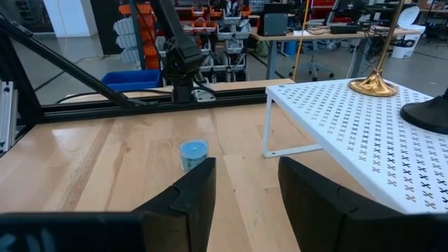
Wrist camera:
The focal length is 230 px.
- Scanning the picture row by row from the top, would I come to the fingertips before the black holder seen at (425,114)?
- No.
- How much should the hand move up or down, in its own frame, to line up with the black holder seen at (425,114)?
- Shift 0.8 in down.
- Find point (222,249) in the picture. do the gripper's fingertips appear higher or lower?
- The gripper's fingertips are higher in the picture.
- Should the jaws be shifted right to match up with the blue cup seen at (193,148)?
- no
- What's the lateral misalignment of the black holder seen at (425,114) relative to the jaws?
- 8.6 in to the right or so.
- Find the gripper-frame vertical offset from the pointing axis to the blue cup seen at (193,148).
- The gripper should go 4.6 in down.
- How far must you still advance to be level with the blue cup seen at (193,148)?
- Around 10.2 in forward.
